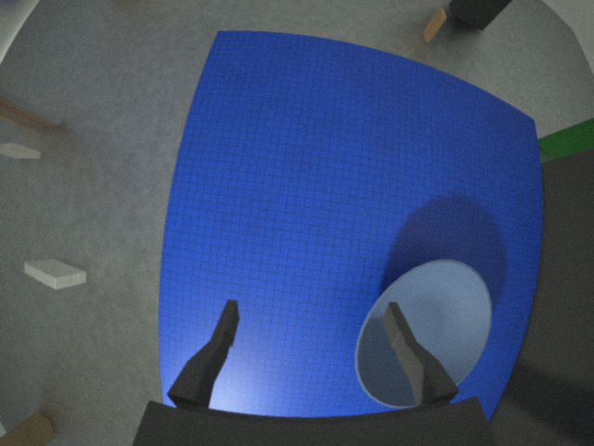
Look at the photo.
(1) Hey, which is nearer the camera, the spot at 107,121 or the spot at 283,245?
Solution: spot at 283,245
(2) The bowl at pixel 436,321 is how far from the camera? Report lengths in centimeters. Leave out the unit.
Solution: 27
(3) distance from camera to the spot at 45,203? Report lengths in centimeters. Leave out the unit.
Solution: 108
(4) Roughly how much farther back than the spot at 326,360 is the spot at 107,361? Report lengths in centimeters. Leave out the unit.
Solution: 79
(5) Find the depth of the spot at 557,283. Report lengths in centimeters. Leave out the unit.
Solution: 37
